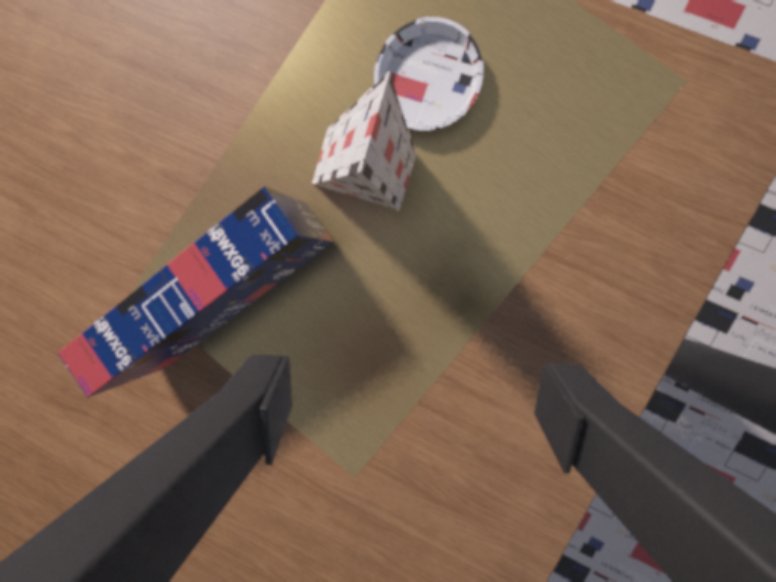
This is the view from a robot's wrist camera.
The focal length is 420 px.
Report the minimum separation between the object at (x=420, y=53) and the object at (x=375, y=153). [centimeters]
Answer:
1.6
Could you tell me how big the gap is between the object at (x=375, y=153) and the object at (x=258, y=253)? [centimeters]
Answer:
1.8
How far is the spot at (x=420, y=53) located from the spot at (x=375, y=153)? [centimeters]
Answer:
18.4
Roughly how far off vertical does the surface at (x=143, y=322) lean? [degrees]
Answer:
90
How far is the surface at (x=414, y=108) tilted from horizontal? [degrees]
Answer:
0
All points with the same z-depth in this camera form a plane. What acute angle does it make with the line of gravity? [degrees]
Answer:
81
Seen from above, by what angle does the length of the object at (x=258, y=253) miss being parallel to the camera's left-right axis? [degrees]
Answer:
36
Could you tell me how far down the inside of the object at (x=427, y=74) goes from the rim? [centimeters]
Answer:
1.2
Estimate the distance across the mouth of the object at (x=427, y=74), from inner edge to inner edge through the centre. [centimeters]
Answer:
8.3
